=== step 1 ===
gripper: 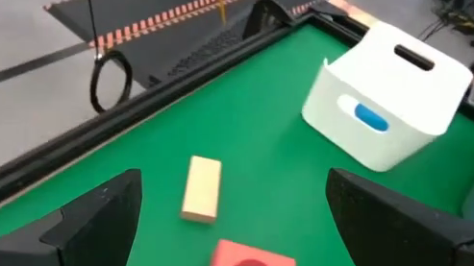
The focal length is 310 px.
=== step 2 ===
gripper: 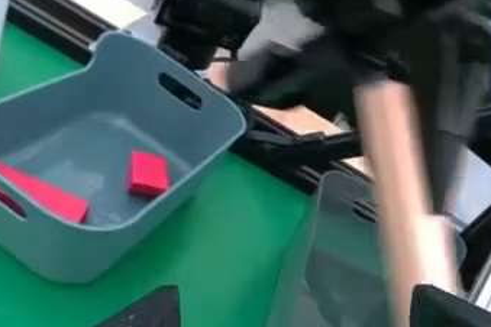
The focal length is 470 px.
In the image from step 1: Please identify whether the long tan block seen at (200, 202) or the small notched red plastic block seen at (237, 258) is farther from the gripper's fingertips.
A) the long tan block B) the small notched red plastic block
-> A
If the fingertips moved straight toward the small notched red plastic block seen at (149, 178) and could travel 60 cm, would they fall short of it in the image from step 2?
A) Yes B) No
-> B
